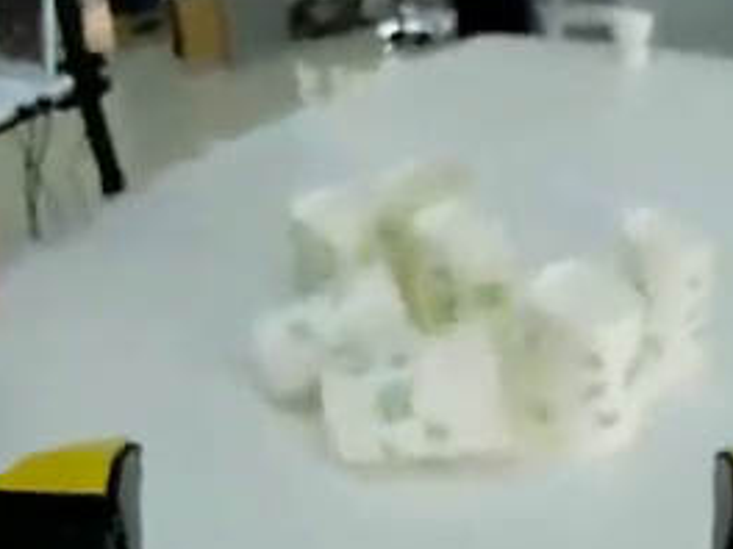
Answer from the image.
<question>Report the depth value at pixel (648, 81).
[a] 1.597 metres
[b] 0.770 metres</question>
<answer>[b]</answer>
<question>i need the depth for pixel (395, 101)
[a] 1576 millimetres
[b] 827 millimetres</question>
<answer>[b]</answer>
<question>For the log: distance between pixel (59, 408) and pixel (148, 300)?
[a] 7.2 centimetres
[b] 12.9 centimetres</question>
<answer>[b]</answer>
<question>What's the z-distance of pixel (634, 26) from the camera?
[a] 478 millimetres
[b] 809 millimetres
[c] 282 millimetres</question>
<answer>[b]</answer>
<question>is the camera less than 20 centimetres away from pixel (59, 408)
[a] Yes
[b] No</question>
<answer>[b]</answer>
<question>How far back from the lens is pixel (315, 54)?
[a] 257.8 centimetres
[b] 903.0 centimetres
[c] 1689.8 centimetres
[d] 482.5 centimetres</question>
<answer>[d]</answer>
